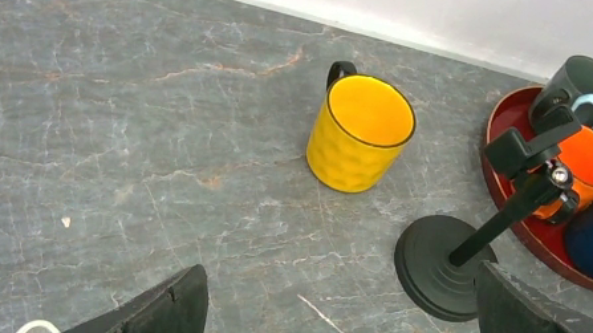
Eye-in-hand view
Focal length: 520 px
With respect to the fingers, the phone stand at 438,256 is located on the right.
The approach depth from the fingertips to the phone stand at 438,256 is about 0.209 metres.
